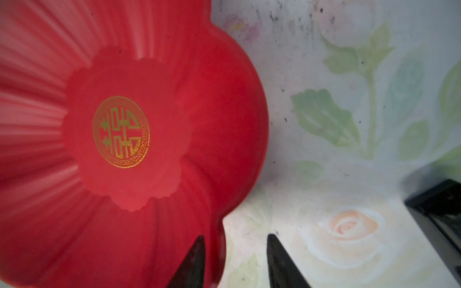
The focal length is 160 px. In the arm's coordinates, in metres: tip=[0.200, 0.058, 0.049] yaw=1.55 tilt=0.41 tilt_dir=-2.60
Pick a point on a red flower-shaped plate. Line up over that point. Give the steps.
Red flower-shaped plate: pixel (124, 124)
Spot straight below the gripper: (232, 239)
Offset right in the image ≈ -0.099 m
Offset up in the image ≈ 0.063 m
Image right, in the arm's axes = (cos(yaw), sin(yaw)) = (cos(1.55), sin(1.55)) = (0.021, 1.000)
Image up, in the arm's axes = (-sin(yaw), cos(yaw)) = (-1.000, 0.021)
Move = offset right × image right + offset up × image up = -0.099 × (0.021, 1.000) + 0.063 × (-1.000, 0.021) = (-0.065, -0.098) m
New position = tip + move = (0.200, 0.058) + (-0.065, -0.098) = (0.135, -0.040) m
Distance to move = √((-0.065)² + (-0.098)²) = 0.118 m
Lined up to begin with (within 0.02 m)? 0.118 ≥ 0.02, so no
